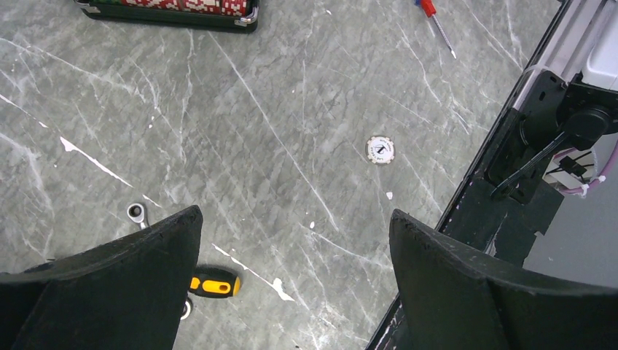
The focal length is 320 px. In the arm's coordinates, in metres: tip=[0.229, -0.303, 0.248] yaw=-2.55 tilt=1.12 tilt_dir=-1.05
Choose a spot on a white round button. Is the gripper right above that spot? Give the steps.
White round button: at (381, 149)
Where the gripper would land: (275, 234)
Error right in the picture ~ 0.132 m
Error up in the picture ~ 0.110 m
Picture right, in the arm's axes = (cos(yaw), sin(yaw)) = (cos(-2.55), sin(-2.55)) = (-0.830, -0.558)
Picture up, in the arm's axes = (-sin(yaw), cos(yaw)) = (0.558, -0.830)
Move = error right * picture right + error up * picture up = 0.132 * (-0.830, -0.558) + 0.110 * (0.558, -0.830) = (-0.048, -0.165) m
Goal = tip + move = (0.229, -0.303) + (-0.048, -0.165) = (0.181, -0.468) m
Distance to move = sqrt((-0.048)**2 + (-0.165)**2) = 0.172 m
Lined up (within 0.02 m)? 0.172 >= 0.02, so no
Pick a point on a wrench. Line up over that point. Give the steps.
Wrench: at (137, 214)
Where the gripper would land: (275, 234)
Error right in the picture ~ -0.158 m
Error up in the picture ~ 0.019 m
Picture right, in the arm's axes = (cos(yaw), sin(yaw)) = (cos(-2.55), sin(-2.55)) = (-0.830, -0.558)
Picture up, in the arm's axes = (-sin(yaw), cos(yaw)) = (0.558, -0.830)
Move = error right * picture right + error up * picture up = -0.158 * (-0.830, -0.558) + 0.019 * (0.558, -0.830) = (0.142, 0.072) m
Goal = tip + move = (0.229, -0.303) + (0.142, 0.072) = (0.371, -0.231) m
Distance to move = sqrt(0.142**2 + 0.072**2) = 0.159 m
Lined up to begin with (within 0.02 m)? 0.159 >= 0.02, so no
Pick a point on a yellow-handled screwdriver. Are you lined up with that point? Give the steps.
Yellow-handled screwdriver: at (213, 283)
Where the gripper would land: (275, 234)
Error right in the picture ~ -0.065 m
Error up in the picture ~ -0.052 m
Picture right, in the arm's axes = (cos(yaw), sin(yaw)) = (cos(-2.55), sin(-2.55)) = (-0.830, -0.558)
Picture up, in the arm's axes = (-sin(yaw), cos(yaw)) = (0.558, -0.830)
Move = error right * picture right + error up * picture up = -0.065 * (-0.830, -0.558) + (-0.052) * (0.558, -0.830) = (0.025, 0.079) m
Goal = tip + move = (0.229, -0.303) + (0.025, 0.079) = (0.254, -0.224) m
Distance to move = sqrt(0.025**2 + 0.079**2) = 0.083 m
Lined up (within 0.02 m)? 0.083 >= 0.02, so no
